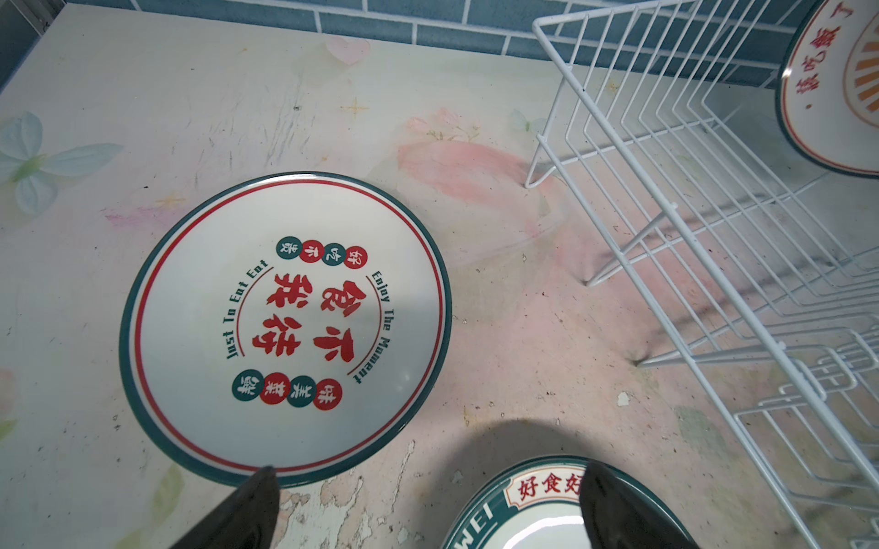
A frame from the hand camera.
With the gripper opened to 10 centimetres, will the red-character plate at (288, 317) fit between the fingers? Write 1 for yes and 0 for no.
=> 0
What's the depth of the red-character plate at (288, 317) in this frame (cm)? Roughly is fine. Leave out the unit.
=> 21
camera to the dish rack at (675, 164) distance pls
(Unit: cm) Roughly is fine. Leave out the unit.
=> 36
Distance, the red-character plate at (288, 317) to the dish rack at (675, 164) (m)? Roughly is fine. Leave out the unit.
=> 0.44
